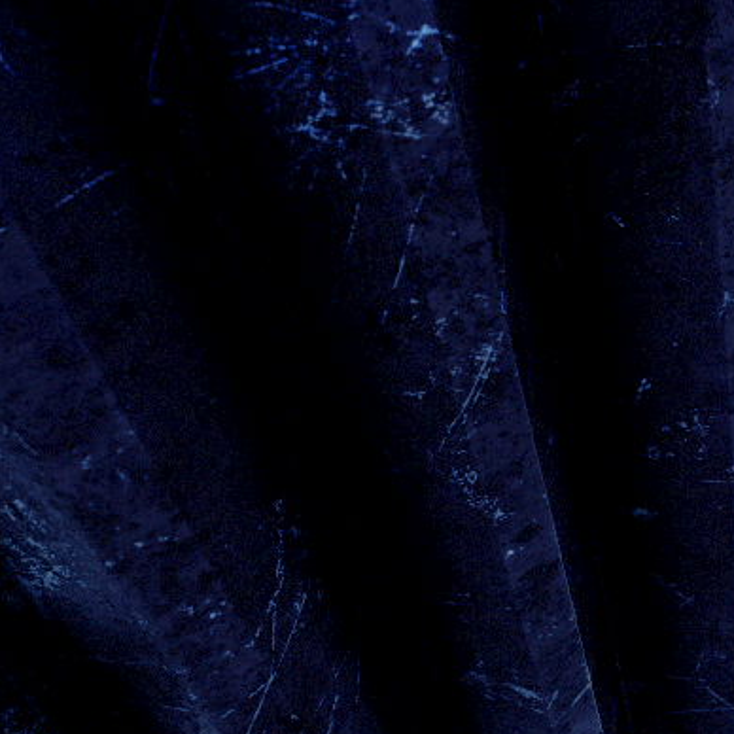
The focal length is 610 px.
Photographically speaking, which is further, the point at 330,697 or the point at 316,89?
the point at 330,697

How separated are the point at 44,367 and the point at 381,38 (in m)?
0.52

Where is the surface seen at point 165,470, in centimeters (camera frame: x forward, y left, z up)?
(76, 25, -13)

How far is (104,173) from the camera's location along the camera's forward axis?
71 centimetres

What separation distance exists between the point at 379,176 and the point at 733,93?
22.1 inches

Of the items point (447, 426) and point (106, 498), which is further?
point (447, 426)

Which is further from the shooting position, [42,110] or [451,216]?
[451,216]

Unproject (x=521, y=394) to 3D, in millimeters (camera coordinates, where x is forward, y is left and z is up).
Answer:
(900, -233, -41)

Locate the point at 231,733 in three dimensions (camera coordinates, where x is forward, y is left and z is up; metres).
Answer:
(0.91, 0.20, -0.54)

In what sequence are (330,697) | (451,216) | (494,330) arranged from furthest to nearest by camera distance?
(330,697), (494,330), (451,216)

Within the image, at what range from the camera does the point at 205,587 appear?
0.82m

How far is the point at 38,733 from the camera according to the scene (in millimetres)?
951

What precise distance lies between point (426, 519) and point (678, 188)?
66 cm

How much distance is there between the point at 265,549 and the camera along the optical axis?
35.6 inches

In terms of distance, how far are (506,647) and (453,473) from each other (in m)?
0.40

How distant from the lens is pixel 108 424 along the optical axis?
71cm

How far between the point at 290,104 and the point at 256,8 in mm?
106

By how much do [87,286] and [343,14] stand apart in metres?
0.41

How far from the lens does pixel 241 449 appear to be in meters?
0.87

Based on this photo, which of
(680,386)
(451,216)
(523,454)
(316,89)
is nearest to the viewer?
(316,89)

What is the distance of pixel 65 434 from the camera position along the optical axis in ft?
2.29

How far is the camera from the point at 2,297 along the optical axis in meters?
0.64

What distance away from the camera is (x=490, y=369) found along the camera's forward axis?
0.87 metres
